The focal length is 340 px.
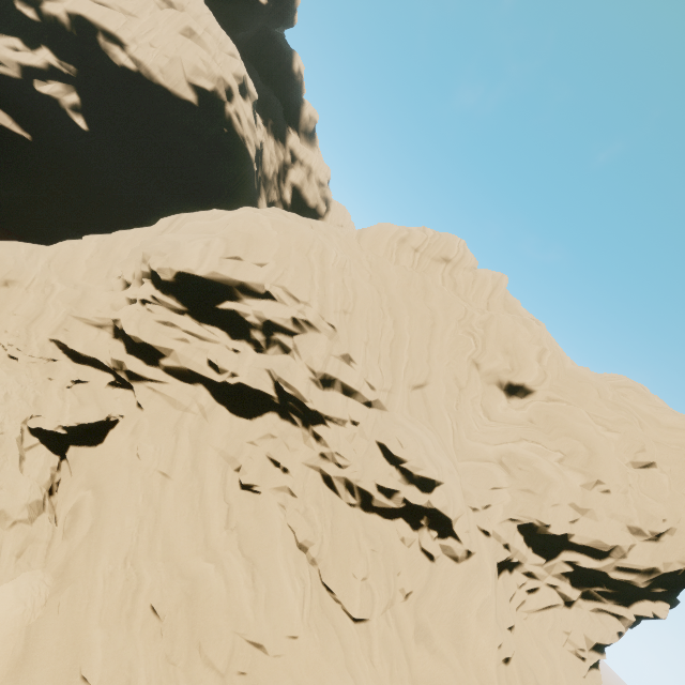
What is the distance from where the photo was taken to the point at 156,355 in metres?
19.5

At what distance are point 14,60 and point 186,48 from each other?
1889 centimetres

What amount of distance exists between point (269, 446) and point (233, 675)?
29.6ft

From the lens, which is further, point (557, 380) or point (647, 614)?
point (557, 380)

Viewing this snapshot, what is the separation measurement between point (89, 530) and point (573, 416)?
1045 inches

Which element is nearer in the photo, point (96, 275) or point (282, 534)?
point (282, 534)

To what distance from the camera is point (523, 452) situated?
66.2 ft

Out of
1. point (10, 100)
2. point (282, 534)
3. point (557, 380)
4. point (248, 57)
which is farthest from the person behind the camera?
point (248, 57)

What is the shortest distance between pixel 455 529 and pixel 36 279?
31.0m

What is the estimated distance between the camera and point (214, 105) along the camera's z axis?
163 ft

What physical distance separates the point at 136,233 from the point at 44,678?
26561 mm

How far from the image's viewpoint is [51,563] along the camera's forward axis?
1373cm

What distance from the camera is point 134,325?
19.3m

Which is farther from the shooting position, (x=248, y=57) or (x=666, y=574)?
(x=248, y=57)

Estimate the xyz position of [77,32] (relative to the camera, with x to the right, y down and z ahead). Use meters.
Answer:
(-29.87, -34.94, 38.62)

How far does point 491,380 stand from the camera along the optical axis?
2531cm

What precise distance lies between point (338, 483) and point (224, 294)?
481 inches

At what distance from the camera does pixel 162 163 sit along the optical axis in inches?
1989

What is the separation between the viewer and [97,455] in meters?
17.3

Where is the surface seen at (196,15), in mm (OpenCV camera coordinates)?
(-20155, -45109, 47250)

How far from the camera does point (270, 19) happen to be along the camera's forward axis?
70.2 m

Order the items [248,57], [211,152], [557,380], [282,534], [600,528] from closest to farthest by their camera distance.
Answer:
[282,534], [600,528], [557,380], [211,152], [248,57]

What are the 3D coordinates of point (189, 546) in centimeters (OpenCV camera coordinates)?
(-691, 923, 1551)
